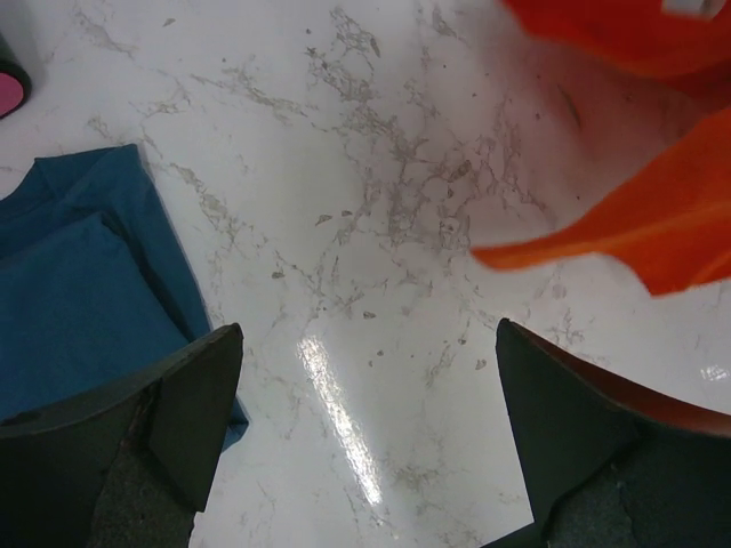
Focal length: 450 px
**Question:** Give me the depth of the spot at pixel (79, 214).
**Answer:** approximately 36.3 centimeters

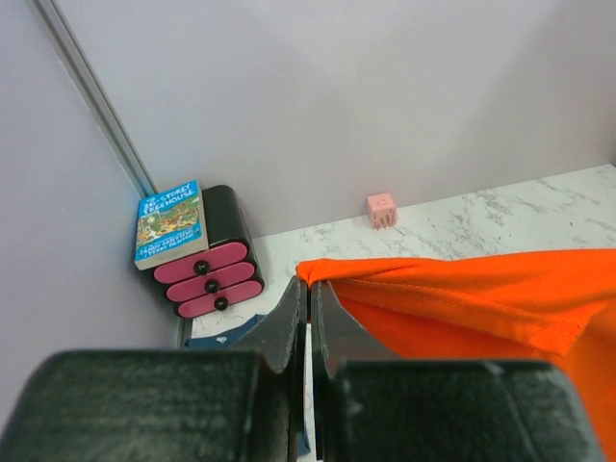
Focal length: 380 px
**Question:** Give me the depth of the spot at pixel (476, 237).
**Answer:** approximately 86.9 centimeters

